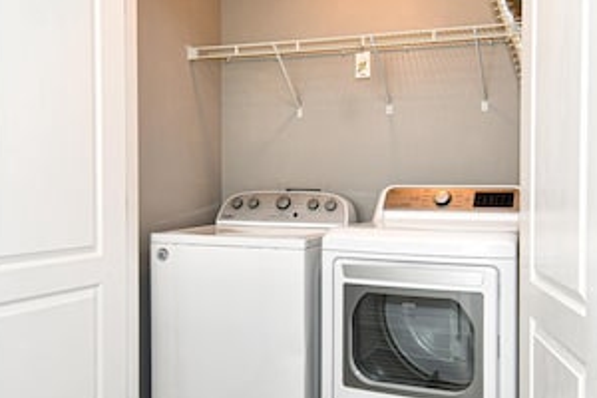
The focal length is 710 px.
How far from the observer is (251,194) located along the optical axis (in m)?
3.12

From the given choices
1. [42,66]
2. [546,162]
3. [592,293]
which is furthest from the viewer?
[42,66]

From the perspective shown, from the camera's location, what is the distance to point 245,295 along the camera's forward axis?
2.57 metres

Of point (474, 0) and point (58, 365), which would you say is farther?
point (474, 0)

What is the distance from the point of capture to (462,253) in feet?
7.15

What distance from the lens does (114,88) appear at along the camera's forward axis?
8.17ft

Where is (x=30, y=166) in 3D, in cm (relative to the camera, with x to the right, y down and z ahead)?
(-79, -9, 210)

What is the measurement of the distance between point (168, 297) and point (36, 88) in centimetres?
94

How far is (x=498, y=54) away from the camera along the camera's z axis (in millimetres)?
2881

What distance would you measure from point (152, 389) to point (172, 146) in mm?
1008

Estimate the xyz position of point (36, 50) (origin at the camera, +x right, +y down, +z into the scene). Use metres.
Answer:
(-0.78, -0.44, 2.13)

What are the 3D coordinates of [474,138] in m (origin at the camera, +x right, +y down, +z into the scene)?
(0.73, -0.25, 2.93)

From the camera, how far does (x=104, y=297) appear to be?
244 centimetres

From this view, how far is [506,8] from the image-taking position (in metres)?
2.57

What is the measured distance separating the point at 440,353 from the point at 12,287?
133cm

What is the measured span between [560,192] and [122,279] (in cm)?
159

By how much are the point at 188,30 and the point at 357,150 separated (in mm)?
911

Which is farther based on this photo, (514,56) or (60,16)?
(514,56)

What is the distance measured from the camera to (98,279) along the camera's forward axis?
240 centimetres

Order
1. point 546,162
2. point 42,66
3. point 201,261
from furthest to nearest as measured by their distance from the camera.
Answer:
point 201,261
point 42,66
point 546,162

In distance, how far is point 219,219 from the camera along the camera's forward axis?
3101 mm

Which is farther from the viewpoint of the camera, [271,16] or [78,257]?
[271,16]

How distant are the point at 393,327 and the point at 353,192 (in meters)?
0.93
